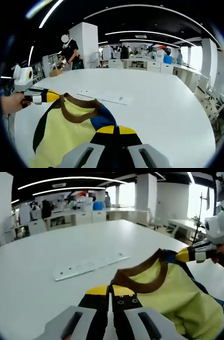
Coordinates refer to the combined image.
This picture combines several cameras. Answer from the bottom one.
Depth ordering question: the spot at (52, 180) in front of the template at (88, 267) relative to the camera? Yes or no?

No.

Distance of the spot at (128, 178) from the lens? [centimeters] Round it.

Roughly 349 cm.

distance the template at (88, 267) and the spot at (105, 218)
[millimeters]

My estimate is 2126 mm.

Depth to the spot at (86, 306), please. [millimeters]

69 mm, roughly.

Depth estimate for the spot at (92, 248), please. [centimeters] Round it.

Depth: 40 cm.

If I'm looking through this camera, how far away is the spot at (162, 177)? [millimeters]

The camera is 2495 mm from the spot at (162, 177).

